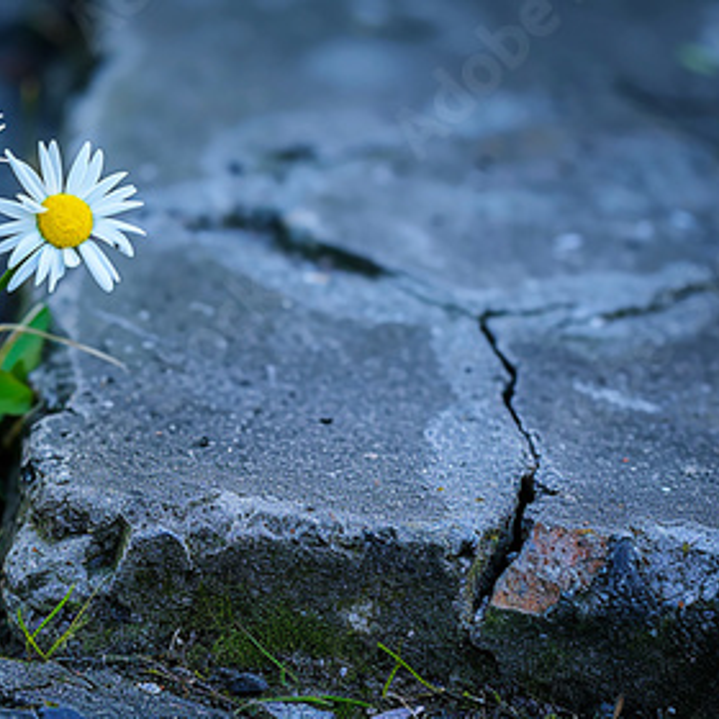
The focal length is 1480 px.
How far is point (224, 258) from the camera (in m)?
0.400
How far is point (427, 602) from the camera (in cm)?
30.4
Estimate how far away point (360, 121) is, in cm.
46.9
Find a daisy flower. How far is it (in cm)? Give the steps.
Location: (65, 219)
Endpoints: (8, 263), (124, 173)
Span in pixels = sqrt((124 - 8)**2 + (263 - 173)**2) = 147 px
Actual span ~ 2.8 cm
Distance = focal length * actual span / span in pixels = 1480 * 2.8 / 147 = 28.2 cm
